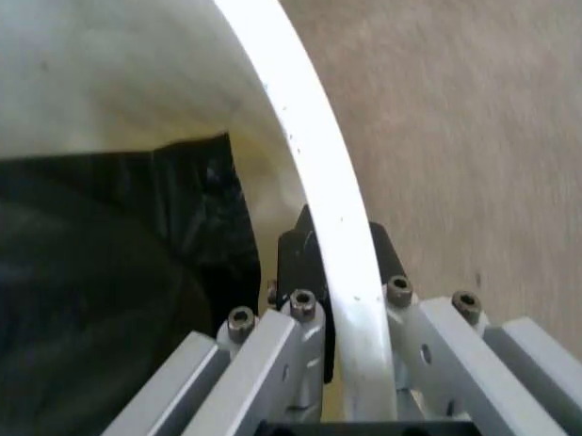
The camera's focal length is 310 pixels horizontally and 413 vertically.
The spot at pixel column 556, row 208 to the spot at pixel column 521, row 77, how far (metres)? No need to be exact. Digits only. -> 0.13
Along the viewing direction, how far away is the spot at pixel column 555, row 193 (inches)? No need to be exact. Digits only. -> 14
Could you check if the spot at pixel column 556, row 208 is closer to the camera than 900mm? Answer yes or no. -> Yes.
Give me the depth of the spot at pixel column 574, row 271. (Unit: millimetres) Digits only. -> 356
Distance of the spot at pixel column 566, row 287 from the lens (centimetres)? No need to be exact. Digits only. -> 36
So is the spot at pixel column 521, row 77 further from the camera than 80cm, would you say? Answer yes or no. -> No.
